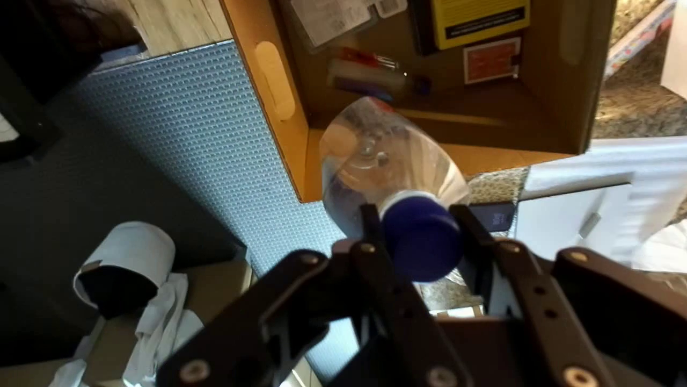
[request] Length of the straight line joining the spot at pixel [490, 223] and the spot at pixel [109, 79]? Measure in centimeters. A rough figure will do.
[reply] 160 cm.
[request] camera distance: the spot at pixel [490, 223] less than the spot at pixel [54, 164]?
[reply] Yes.
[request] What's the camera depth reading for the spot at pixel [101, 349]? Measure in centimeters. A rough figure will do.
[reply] 189 cm.
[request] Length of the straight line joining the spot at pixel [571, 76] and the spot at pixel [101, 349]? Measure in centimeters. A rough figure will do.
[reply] 220 cm.
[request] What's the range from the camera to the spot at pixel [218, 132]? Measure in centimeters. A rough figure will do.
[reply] 178 cm.
